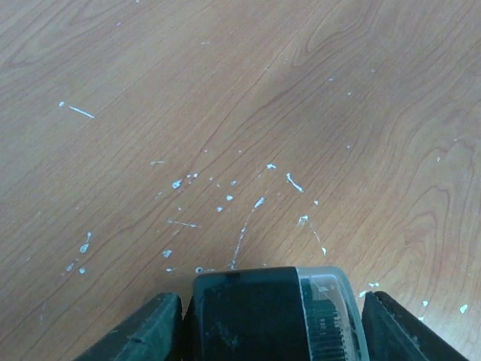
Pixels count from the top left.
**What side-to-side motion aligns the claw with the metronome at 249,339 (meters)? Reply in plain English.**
The arm's lateral step to align the jaws with the metronome at 249,339 is 0.005 m left.

